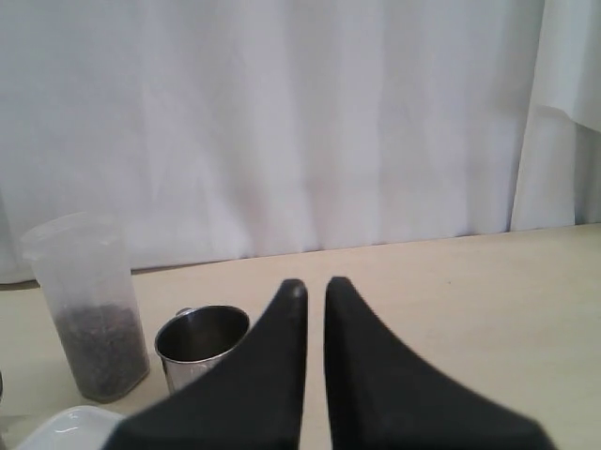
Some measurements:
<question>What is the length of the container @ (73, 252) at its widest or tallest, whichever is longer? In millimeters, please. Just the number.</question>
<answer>183</answer>
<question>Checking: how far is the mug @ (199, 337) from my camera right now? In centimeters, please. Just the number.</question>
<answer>44.7</answer>
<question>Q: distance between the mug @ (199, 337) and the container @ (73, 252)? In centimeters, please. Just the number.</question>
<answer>13.8</answer>
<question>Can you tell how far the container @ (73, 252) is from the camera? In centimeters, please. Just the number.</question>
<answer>40.4</answer>
